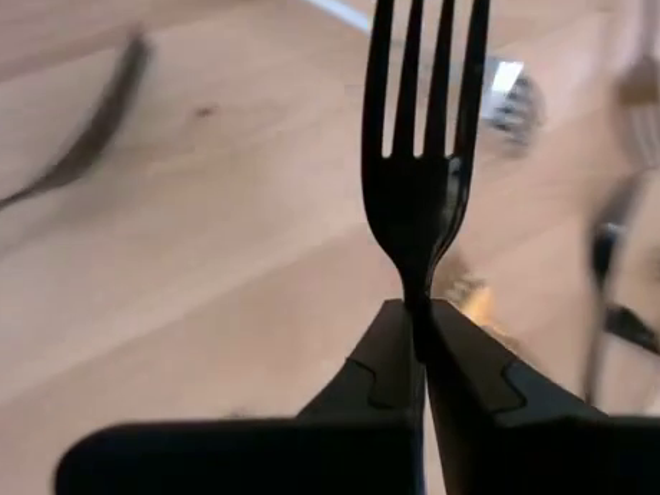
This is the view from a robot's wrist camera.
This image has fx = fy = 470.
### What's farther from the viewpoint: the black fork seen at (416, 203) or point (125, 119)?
Point (125, 119).

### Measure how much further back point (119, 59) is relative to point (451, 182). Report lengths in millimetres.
Roughly 71 mm.

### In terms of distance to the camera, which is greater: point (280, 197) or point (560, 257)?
Point (560, 257).

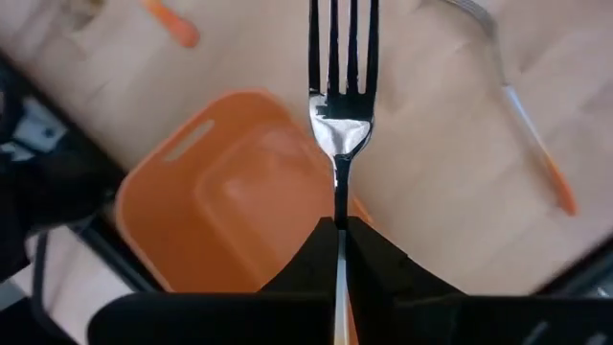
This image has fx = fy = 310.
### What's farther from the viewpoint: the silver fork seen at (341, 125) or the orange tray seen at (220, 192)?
The orange tray.

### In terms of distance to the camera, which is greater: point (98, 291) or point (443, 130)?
Point (98, 291).

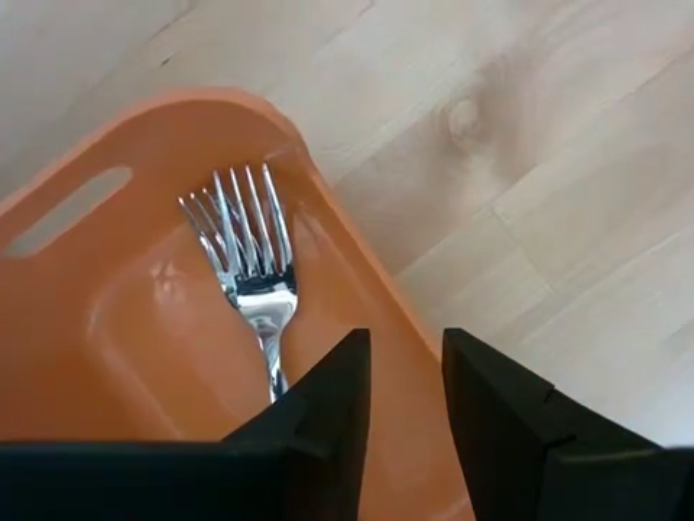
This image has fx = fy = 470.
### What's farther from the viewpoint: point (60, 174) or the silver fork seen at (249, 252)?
The silver fork seen at (249, 252).

